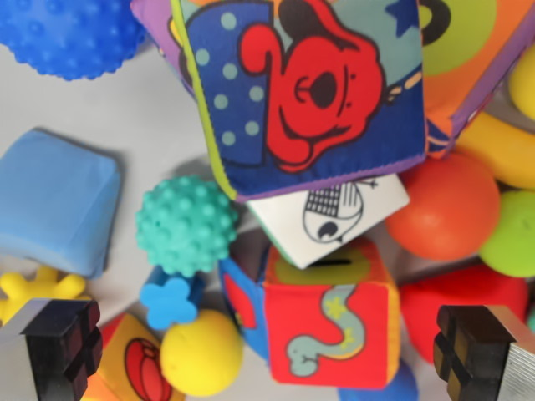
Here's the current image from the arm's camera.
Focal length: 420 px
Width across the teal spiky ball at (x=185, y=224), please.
6.3cm
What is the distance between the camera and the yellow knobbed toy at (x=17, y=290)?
Roughly 29.5cm.
